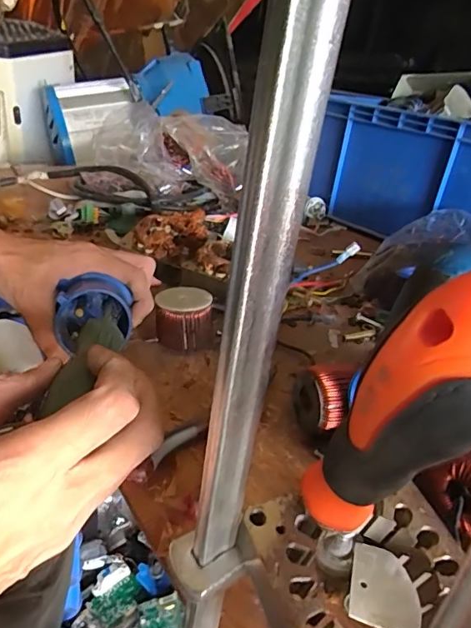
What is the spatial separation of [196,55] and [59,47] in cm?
42.4

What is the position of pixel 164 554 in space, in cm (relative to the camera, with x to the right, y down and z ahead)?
(-3.9, 13.4, 25.4)

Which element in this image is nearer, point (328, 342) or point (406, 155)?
point (328, 342)

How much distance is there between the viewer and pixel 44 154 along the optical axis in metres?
1.416

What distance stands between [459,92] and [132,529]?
1052 millimetres

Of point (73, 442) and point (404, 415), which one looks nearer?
point (404, 415)

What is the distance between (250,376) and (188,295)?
1.008ft

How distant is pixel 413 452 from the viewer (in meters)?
0.116

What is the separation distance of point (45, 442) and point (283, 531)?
9.5cm

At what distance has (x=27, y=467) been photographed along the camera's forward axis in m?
0.172

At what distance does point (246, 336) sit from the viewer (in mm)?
120

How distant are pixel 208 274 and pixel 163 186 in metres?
0.340

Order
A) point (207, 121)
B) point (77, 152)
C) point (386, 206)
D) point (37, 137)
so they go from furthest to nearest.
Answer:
point (37, 137) → point (77, 152) → point (207, 121) → point (386, 206)

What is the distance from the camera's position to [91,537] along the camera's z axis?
1014 mm

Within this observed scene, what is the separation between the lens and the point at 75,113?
4.138ft

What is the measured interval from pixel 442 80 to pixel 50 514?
1.007 metres

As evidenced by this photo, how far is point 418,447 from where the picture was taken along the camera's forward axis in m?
0.114

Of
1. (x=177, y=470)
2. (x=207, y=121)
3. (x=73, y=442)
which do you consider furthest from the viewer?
(x=207, y=121)

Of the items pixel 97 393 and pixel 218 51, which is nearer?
pixel 97 393

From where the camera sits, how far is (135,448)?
0.686 feet

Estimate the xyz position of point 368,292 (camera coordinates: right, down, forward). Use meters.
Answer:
(0.152, -0.024, 0.537)

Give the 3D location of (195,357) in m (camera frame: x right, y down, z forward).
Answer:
(-0.036, 0.039, 0.416)

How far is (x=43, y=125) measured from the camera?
141.1 centimetres
